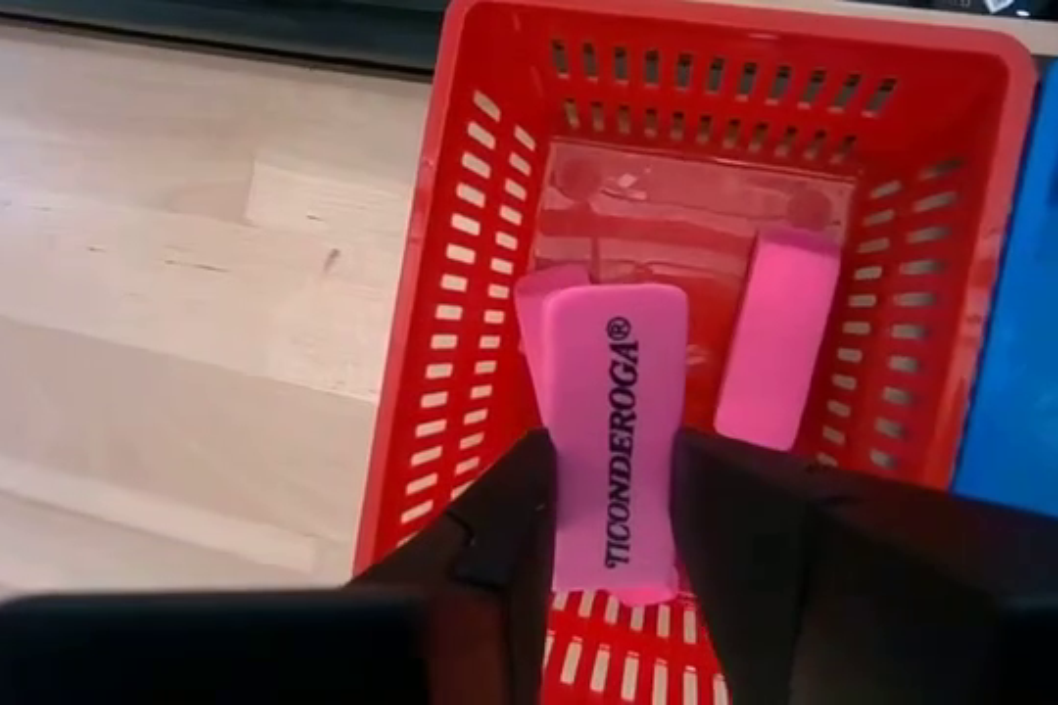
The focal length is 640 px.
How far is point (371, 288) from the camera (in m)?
0.20
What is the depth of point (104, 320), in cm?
21.2
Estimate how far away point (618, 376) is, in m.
0.10
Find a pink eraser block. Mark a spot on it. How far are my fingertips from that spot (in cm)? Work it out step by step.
Where the fingertips would meet: pixel (619, 457), depth ≈ 10.9 cm
Pink eraser block: pixel (792, 273), depth ≈ 15.9 cm
Forward = object depth − fingertip depth = 15.9 − 10.9 = 5.0 cm
Right of the fingertips ≈ 4.8 cm
Down from the fingertips ≈ -3.8 cm
Straight-line distance = √(forward² + right² + down²) = √(5.0² + 4.8² + (-3.8)²) = 7.9 cm
